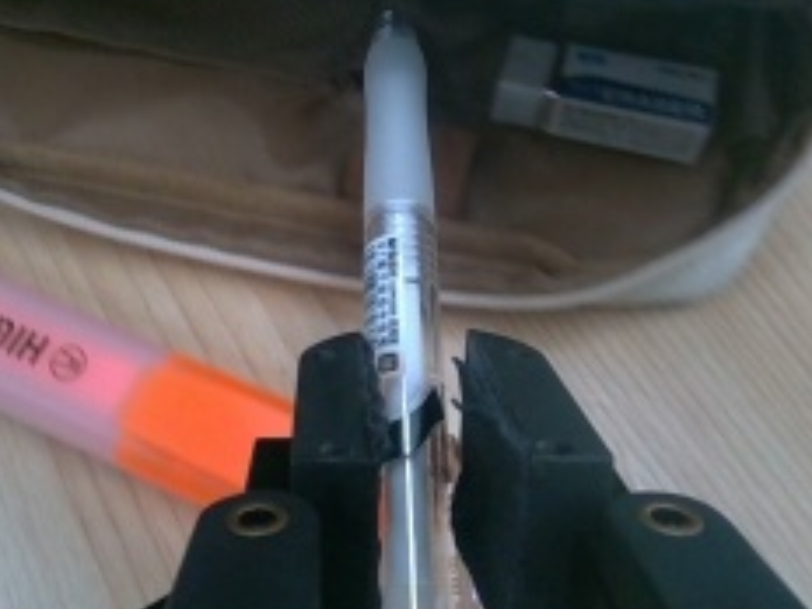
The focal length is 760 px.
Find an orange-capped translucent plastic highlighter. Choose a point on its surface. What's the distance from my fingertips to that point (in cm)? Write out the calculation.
Where the fingertips would meet: at (409, 397), depth ≈ 11.2 cm
Orange-capped translucent plastic highlighter: at (152, 411), depth ≈ 13.9 cm
Forward = object depth - fingertip depth = 13.9 - 11.2 = 2.7 cm
Right of the fingertips ≈ -4.5 cm
Down from the fingertips ≈ 0.4 cm
Total distance = sqrt(forward^2 + right^2 + down^2) = sqrt(2.7^2 + (-4.5)^2 + 0.4^2) = 5.3 cm
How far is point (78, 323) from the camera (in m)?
0.152
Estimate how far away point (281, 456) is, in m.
0.083
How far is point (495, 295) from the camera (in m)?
0.148
